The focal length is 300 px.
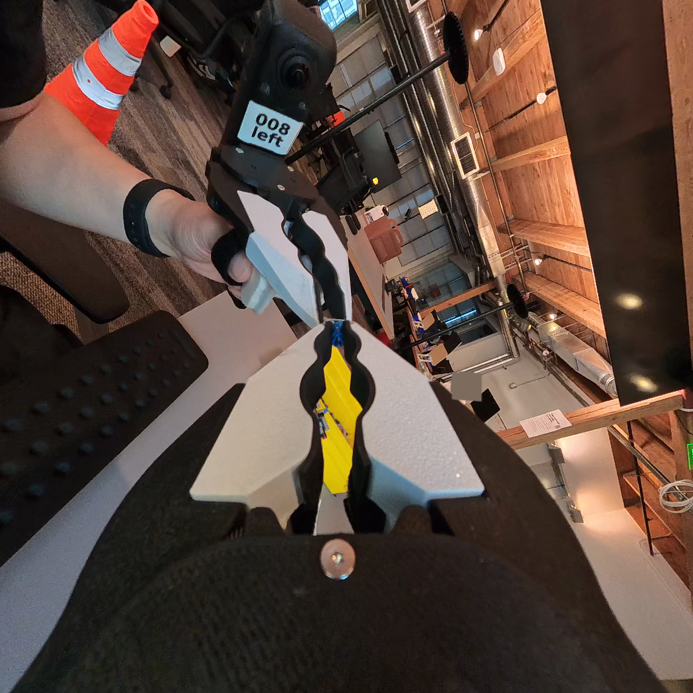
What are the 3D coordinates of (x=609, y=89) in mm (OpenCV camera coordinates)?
(1803, -1756, 2102)

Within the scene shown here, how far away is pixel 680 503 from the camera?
11.080 ft

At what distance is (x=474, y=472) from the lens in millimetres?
68

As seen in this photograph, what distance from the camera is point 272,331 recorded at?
0.679 meters

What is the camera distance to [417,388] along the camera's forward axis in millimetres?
93

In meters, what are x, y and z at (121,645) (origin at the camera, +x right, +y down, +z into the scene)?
(-0.031, 0.041, 0.040)

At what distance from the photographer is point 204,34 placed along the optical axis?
1819 mm

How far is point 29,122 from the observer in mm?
256

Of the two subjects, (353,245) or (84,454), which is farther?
(353,245)

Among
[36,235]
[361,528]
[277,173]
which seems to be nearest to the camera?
[277,173]

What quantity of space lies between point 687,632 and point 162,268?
27.120 feet

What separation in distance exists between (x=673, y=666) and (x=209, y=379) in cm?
787.6

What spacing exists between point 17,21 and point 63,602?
42.4 cm

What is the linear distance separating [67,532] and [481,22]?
7.339 metres

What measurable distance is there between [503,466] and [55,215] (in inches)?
15.61

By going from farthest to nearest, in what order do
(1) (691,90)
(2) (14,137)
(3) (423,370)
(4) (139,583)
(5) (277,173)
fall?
(3) (423,370)
(1) (691,90)
(2) (14,137)
(5) (277,173)
(4) (139,583)

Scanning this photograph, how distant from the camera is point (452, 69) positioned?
2336 mm

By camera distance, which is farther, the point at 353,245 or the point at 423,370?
the point at 423,370

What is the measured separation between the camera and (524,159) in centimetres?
453.6

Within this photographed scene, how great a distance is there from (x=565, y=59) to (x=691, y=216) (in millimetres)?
1520

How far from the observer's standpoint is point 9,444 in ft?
0.705

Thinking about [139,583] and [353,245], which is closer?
[139,583]

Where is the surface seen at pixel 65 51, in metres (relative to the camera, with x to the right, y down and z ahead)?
(-1.304, -1.368, 1.397)
